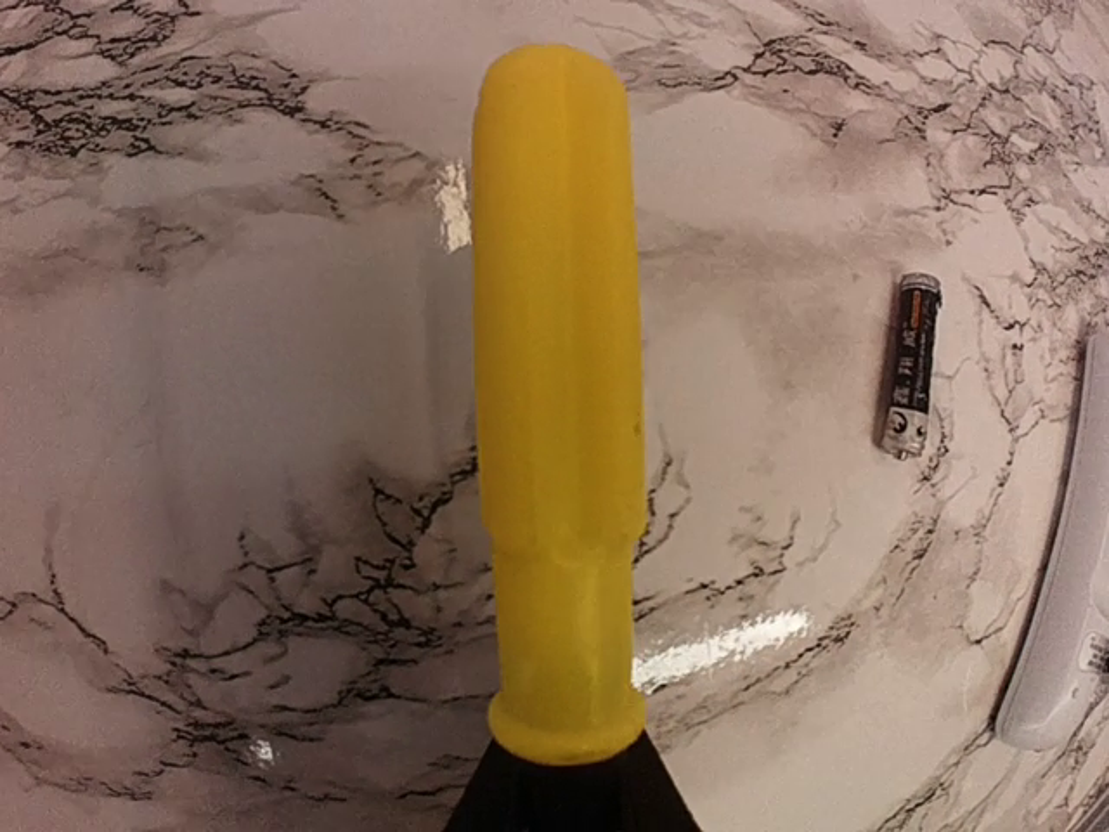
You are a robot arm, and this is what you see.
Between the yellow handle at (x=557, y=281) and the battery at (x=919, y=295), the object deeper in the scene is the battery.
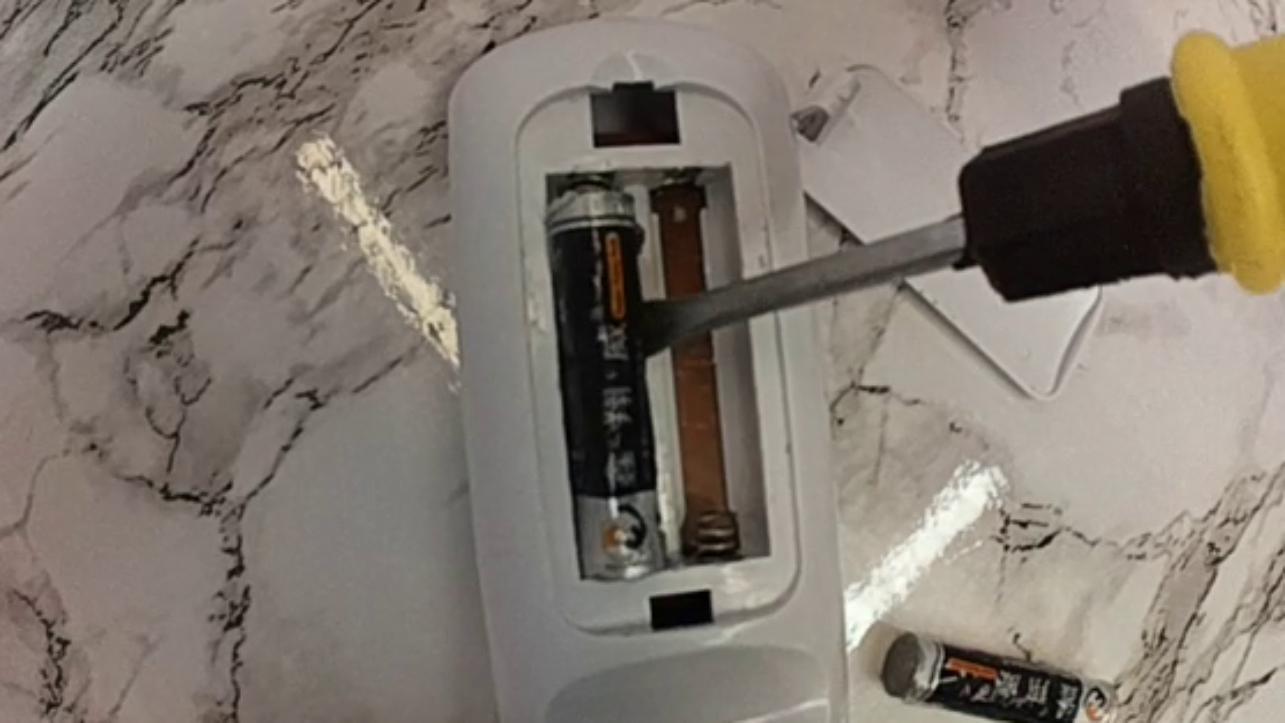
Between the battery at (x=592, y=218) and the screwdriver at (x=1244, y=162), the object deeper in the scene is the battery.
